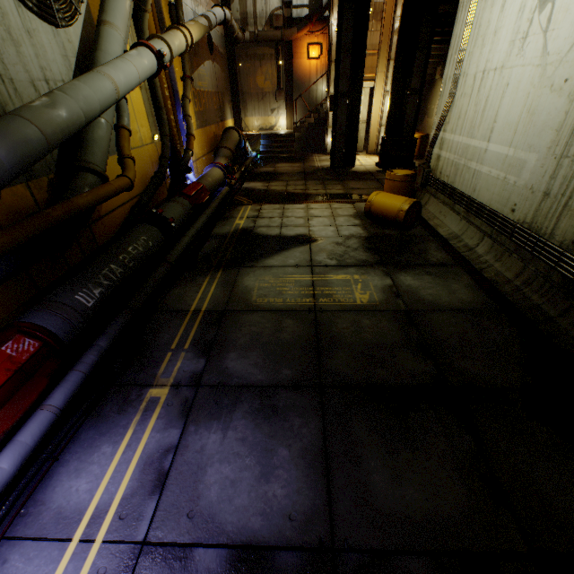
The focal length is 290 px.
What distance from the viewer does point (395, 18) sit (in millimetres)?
14039

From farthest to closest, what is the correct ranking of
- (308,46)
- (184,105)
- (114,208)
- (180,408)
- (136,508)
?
(308,46) → (184,105) → (114,208) → (180,408) → (136,508)

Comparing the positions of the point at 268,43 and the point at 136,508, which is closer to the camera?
the point at 136,508

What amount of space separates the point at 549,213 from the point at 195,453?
5.97m

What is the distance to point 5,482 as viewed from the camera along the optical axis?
2484mm

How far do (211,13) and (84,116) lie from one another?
9630 mm

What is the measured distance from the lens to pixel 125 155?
223 inches

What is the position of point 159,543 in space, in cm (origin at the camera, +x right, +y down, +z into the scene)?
(-102, 205, 229)

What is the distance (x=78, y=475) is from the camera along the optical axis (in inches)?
107

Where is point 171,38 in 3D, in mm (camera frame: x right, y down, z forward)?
(-2814, -6077, 7008)

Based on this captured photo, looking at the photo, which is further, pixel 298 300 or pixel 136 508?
pixel 298 300

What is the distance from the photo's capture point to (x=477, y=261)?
5879 mm

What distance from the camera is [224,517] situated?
7.93 ft

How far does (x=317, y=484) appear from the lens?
2600 millimetres

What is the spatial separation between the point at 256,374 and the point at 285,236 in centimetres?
439

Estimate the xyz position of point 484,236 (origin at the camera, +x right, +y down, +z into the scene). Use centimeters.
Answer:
(416, -107, 604)

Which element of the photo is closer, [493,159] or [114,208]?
[493,159]

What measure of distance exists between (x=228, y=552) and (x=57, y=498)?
1.64 m

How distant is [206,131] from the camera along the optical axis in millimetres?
13227

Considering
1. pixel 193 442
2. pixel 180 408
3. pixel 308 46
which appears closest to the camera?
pixel 193 442

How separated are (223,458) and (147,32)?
10.1m

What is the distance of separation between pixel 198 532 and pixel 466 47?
9993 mm

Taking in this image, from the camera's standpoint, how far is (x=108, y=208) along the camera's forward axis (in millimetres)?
6406
